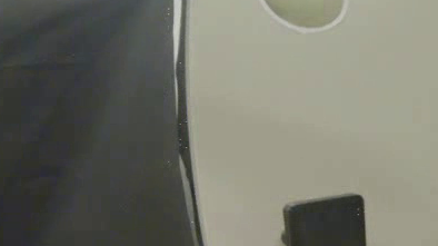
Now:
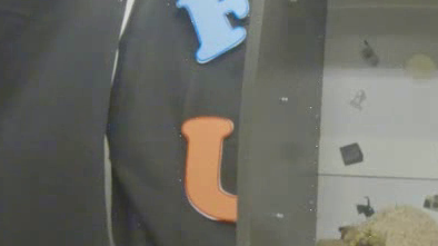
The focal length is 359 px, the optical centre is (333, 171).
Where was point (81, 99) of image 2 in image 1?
[151, 129]
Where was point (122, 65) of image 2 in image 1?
[181, 92]
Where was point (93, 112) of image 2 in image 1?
[164, 138]
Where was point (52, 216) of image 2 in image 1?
[142, 230]
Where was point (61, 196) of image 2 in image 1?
[148, 212]
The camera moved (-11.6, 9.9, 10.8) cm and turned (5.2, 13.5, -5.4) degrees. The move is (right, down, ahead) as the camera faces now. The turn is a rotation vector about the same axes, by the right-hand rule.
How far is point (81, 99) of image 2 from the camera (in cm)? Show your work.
In image 1: (151, 129)
Lens distortion: too large to triangulate
Estimated depth ≈ 83.9 cm
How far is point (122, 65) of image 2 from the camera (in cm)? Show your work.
In image 1: (181, 92)
Lens distortion: too large to triangulate
Estimated depth ≈ 94.7 cm
